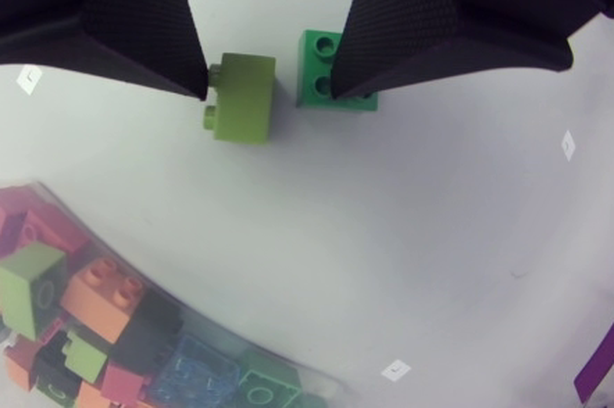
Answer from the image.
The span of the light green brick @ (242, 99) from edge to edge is 0.8 inches.
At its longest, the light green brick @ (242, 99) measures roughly 1.3 inches.
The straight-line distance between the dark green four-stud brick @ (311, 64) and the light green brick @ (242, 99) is 1.2 inches.
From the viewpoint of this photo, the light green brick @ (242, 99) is 4.4 inches away.
